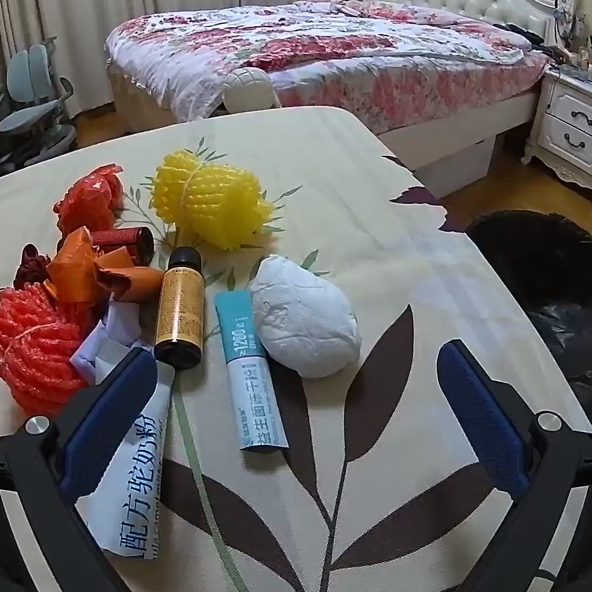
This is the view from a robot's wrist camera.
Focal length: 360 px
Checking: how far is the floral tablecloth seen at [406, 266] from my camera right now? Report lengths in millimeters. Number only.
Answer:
214
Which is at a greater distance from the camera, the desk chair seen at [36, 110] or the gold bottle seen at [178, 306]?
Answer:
desk chair
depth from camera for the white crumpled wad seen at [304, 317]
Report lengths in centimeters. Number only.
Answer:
14.7
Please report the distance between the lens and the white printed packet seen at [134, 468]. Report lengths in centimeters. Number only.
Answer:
10.6
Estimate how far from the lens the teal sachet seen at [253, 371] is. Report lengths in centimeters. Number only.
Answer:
15.1
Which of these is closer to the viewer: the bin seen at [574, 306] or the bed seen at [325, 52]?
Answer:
bin
